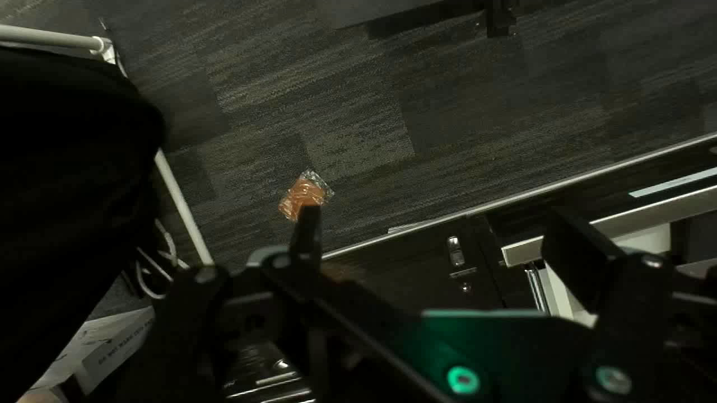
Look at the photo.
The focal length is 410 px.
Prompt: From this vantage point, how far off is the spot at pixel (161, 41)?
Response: Depth: 113.7 cm.

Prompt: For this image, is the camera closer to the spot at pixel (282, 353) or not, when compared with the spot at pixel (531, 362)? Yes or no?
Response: no

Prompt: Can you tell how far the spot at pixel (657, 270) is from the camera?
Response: The camera is 11.2 cm from the spot at pixel (657, 270).

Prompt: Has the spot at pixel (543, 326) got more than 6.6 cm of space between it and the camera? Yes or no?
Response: yes

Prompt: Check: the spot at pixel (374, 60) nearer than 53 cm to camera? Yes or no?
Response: no

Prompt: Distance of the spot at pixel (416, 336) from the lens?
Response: It's about 7.7 cm away.

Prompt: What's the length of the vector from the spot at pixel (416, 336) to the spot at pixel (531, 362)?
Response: Roughly 2.5 cm.

